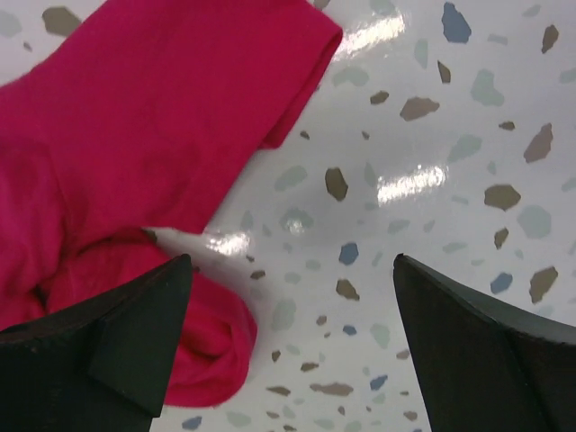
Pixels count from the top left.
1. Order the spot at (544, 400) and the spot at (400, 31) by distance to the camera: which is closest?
the spot at (544, 400)
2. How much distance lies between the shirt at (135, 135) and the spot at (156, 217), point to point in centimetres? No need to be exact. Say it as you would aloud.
five centimetres
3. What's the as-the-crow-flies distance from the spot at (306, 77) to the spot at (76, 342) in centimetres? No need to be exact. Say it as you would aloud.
sixteen centimetres
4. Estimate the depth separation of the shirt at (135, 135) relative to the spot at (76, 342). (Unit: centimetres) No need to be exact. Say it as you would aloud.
twelve centimetres
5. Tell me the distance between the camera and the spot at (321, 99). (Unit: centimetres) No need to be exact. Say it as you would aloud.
twenty centimetres
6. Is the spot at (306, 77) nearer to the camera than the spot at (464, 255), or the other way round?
the spot at (306, 77)
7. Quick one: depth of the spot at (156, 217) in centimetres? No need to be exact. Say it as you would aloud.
twenty centimetres
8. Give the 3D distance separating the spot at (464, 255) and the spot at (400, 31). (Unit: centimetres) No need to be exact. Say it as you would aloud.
fourteen centimetres
